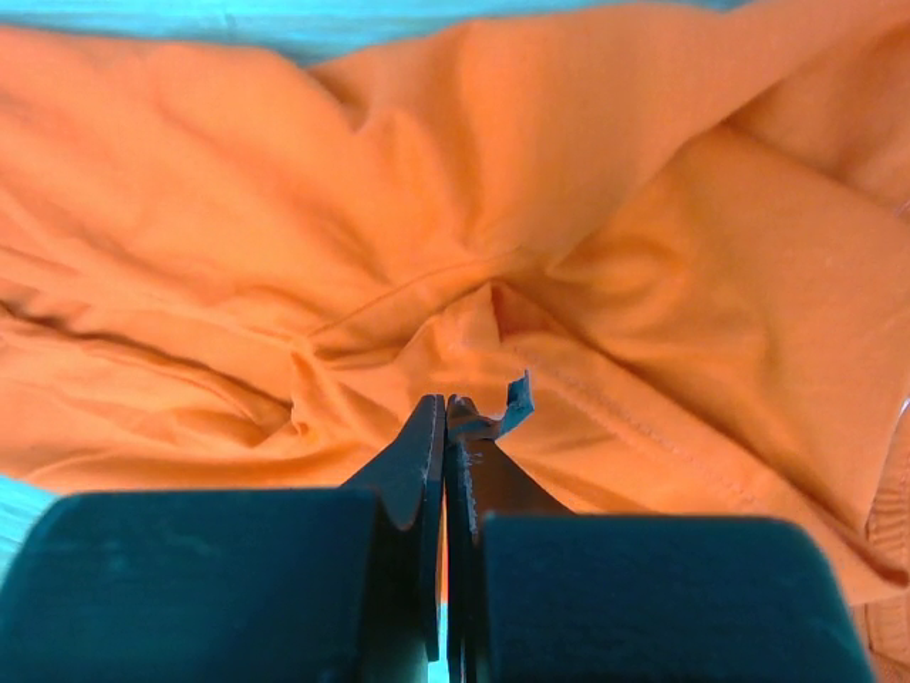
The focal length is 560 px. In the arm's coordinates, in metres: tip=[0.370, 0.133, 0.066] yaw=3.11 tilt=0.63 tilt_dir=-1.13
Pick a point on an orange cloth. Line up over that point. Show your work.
Orange cloth: pixel (427, 185)
Spot straight below the gripper: (482, 364)
Error right in the image ≈ -0.018 m
Error up in the image ≈ 0.055 m
Image right, in the arm's axes = (cos(yaw), sin(yaw)) = (cos(3.11), sin(3.11)) = (-1.000, 0.032)
Image up, in the arm's axes = (-sin(yaw), cos(yaw)) = (-0.032, -1.000)
Move = error right × image right + error up × image up = -0.018 × (-1.000, 0.032) + 0.055 × (-0.032, -1.000) = (0.016, -0.056) m
New position = tip + move = (0.370, 0.133) + (0.016, -0.056) = (0.386, 0.077) m
Length of the move = √(0.016² + (-0.056)²) = 0.058 m
Lined up already (within 0.02 m)? 0.058 ≥ 0.02, so no
